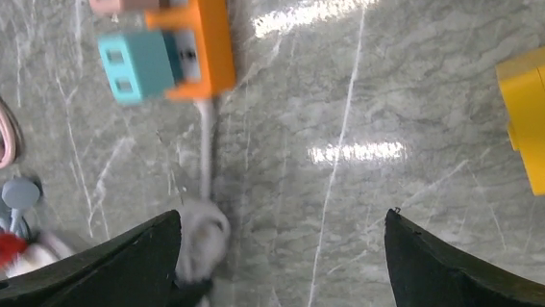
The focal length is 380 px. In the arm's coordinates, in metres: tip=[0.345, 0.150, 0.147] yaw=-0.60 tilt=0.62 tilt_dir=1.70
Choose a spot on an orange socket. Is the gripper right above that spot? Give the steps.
Orange socket: at (204, 16)
Going straight down, the gripper lands at: (373, 127)
Error right in the image ≈ -0.108 m
Error up in the image ≈ 0.071 m
Image right, in the arm's axes = (cos(yaw), sin(yaw)) = (cos(-0.60), sin(-0.60)) = (0.825, -0.565)
Image up, in the arm's axes = (-sin(yaw), cos(yaw)) = (0.565, 0.825)
Move = error right × image right + error up × image up = -0.108 × (0.825, -0.565) + 0.071 × (0.565, 0.825) = (-0.049, 0.120) m
Goal = tip + move = (0.345, 0.150) + (-0.049, 0.120) = (0.296, 0.270) m
Length of the move = √((-0.049)² + 0.120²) = 0.130 m
Lined up (within 0.02 m)? 0.130 ≥ 0.02, so no
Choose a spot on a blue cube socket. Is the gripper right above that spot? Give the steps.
Blue cube socket: at (142, 67)
Going straight down, the gripper lands at: (373, 127)
Error right in the image ≈ -0.126 m
Error up in the image ≈ 0.044 m
Image right, in the arm's axes = (cos(yaw), sin(yaw)) = (cos(-0.60), sin(-0.60)) = (0.825, -0.565)
Image up, in the arm's axes = (-sin(yaw), cos(yaw)) = (0.565, 0.825)
Move = error right × image right + error up × image up = -0.126 × (0.825, -0.565) + 0.044 × (0.565, 0.825) = (-0.079, 0.107) m
Goal = tip + move = (0.345, 0.150) + (-0.079, 0.107) = (0.266, 0.257) m
Length of the move = √((-0.079)² + 0.107²) = 0.133 m
Lined up (within 0.02 m)? 0.133 ≥ 0.02, so no
